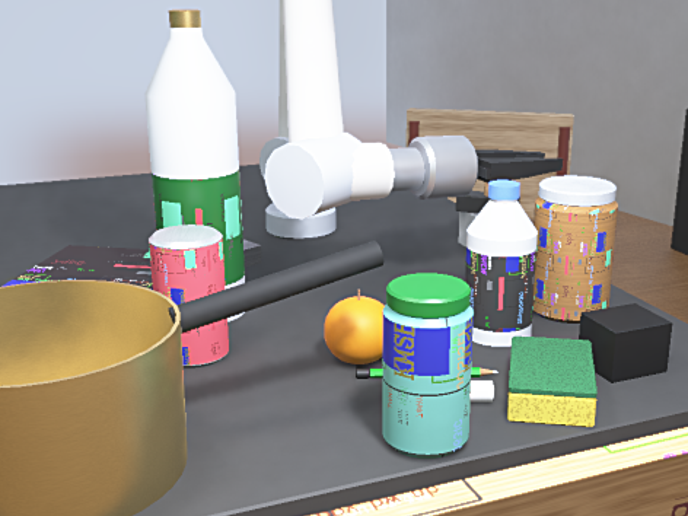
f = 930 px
### Distance of the box located at 627,341 from the lens? Answer in a sentence.
The box located at 627,341 lies at roughly 32.3 inches from the camera.

### Which is the more faraway one, the bottle located at 196,142 or point 126,321? Answer in a sentence.
Between the bottle located at 196,142 and point 126,321, the object deeper in the scene is the bottle located at 196,142.

### What's the camera's distance to the can located at 190,277? Answer in a sentence.
By my estimate, the can located at 190,277 is 33.3 inches from the camera.

### Tell me the distance from the camera to point 280,452. Answer in a sentence.
The estimated depth of point 280,452 from the camera is 28.5 inches.

### Which of point 474,279 and point 404,352 is the camera farther from? Answer in a sentence.
In terms of distance to the camera, between point 474,279 and point 404,352 the larger belongs to point 474,279.

